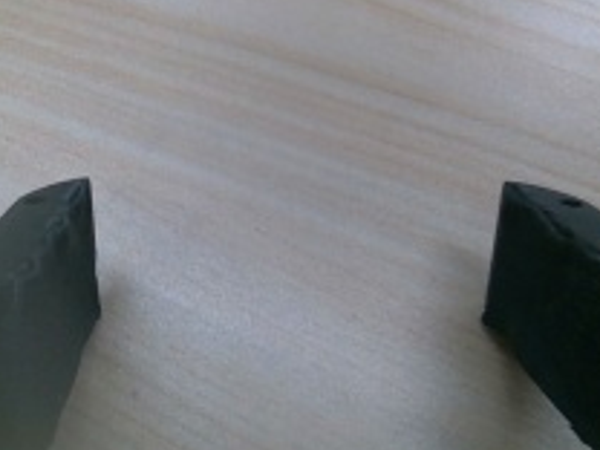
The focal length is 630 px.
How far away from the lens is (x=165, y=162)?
0.119 meters

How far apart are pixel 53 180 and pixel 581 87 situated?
4.33 inches

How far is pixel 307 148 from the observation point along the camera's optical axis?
124mm

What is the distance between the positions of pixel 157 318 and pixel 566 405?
6.2cm

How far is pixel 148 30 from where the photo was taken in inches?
5.29

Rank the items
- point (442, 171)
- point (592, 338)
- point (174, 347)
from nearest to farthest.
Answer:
point (592, 338), point (174, 347), point (442, 171)

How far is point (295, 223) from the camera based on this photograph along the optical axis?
0.116 metres

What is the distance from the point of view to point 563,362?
81mm

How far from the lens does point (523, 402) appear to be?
0.106 metres

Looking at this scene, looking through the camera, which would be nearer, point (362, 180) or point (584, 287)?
point (584, 287)

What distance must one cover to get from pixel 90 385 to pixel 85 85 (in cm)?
6.2

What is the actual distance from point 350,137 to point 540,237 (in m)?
0.051

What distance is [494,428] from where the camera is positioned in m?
0.103

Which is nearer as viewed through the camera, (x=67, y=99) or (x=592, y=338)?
(x=592, y=338)

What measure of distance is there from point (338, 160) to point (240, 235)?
0.082ft

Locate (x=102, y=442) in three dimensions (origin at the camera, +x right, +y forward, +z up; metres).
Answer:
(-0.031, 0.096, -0.034)

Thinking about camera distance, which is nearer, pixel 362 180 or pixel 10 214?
pixel 10 214

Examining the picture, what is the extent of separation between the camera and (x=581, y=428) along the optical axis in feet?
0.257

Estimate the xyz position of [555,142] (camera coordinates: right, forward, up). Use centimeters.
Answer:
(5.1, 13.0, 1.7)

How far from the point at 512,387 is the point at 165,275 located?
60mm

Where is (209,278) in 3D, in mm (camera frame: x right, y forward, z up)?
(-16, 110, -9)

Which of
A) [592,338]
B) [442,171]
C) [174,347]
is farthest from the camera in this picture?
[442,171]

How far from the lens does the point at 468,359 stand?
0.108m
